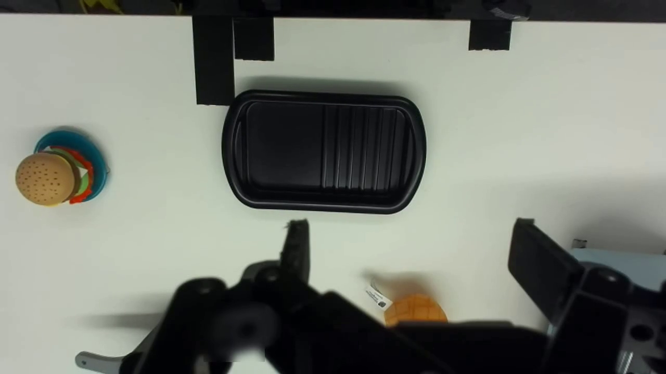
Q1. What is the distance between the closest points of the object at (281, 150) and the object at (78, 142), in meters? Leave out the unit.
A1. 0.168

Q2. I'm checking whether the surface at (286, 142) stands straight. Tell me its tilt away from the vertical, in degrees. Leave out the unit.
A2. 89

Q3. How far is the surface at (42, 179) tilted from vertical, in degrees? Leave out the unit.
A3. 77

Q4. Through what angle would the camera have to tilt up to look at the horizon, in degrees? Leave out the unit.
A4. 73

